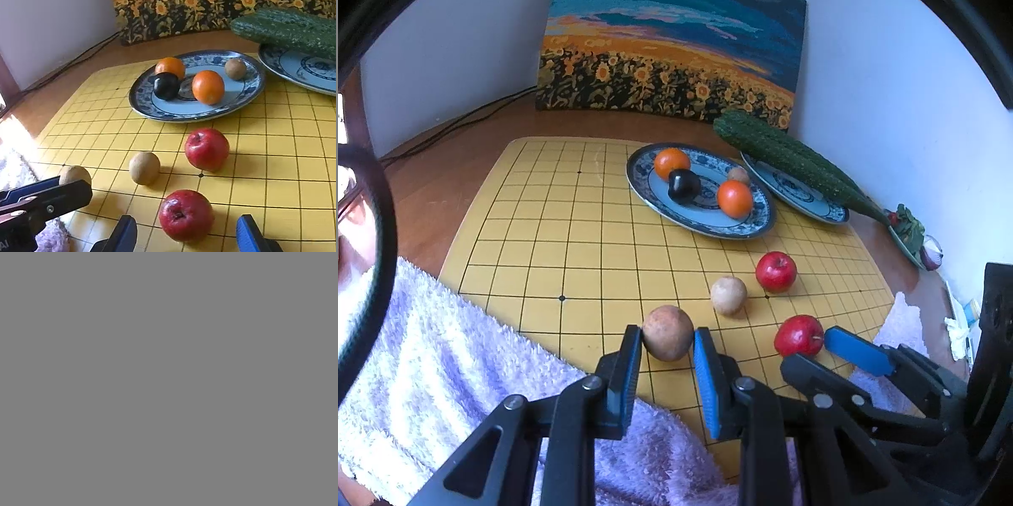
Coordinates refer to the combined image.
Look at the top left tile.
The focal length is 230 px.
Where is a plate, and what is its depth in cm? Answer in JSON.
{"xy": [146, 107], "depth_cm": 22.7}
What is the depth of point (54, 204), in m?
0.117
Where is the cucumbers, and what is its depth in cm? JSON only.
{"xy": [329, 44], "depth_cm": 19.1}
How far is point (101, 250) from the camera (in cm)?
8.5
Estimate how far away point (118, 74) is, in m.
0.328
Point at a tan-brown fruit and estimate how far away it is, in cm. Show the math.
Location: (144, 167)
Opposite edges: (144, 151), (144, 185)
Size in pixels = 185 - 151 = 34 px
Physical size ≈ 2.5 cm
Depth = focal length × physical size / size in pixels = 230 × 2.5 / 34 = 16.9 cm
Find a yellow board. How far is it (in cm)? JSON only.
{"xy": [317, 171], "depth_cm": 14.7}
